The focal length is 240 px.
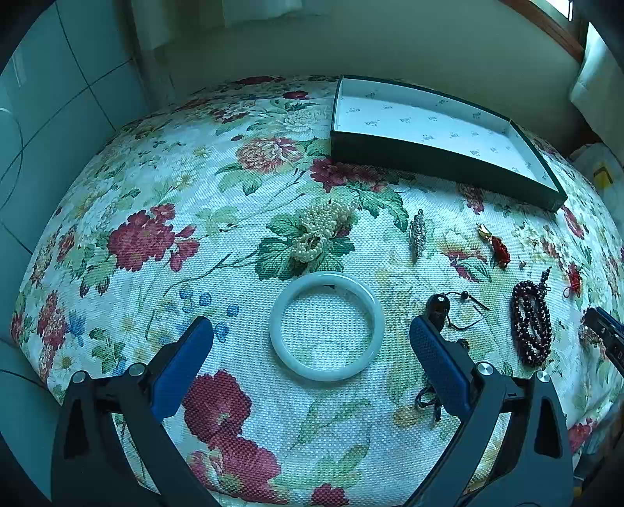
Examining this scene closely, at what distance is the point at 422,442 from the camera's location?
0.329 ft

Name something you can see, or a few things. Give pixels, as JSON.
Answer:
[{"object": "black cord pendant", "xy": [439, 308]}, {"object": "bangle", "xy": [326, 326]}]

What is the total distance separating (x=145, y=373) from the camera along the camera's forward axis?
62mm

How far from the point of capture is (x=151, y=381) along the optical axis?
0.060 m

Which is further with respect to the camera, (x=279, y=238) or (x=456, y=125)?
(x=456, y=125)

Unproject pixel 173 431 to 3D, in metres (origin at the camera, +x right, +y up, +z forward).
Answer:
(-0.089, -0.115, 0.103)

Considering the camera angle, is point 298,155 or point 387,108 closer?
point 298,155

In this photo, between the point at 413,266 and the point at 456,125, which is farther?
the point at 456,125

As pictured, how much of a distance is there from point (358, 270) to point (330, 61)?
0.536m

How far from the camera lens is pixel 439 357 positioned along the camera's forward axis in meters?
0.080

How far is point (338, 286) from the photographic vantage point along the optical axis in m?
0.159

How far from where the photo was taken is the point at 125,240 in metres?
0.183

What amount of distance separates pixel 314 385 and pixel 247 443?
0.056m

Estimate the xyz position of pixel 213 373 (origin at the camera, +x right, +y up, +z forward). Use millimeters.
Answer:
(-62, -75, 128)

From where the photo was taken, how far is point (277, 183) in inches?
8.38

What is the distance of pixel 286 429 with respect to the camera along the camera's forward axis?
0.362ft

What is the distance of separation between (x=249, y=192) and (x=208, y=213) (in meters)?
0.041

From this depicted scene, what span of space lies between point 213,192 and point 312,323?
0.152 meters
